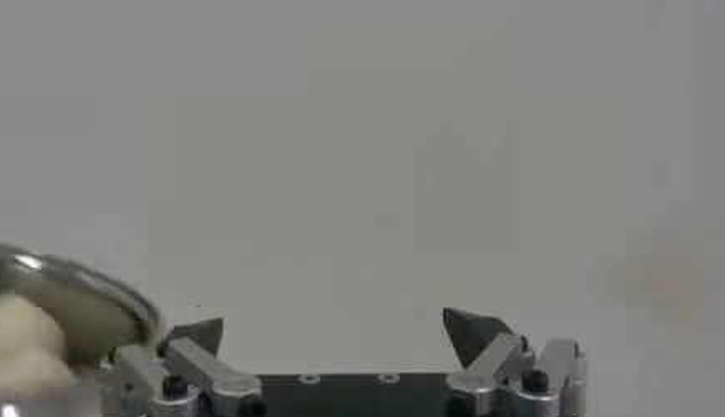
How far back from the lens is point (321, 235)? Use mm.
609 millimeters
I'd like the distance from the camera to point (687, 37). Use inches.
22.5 inches
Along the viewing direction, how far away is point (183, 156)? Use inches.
25.0 inches
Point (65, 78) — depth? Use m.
0.659 meters
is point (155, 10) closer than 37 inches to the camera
yes
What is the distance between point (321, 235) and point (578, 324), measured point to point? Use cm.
27.7 centimeters
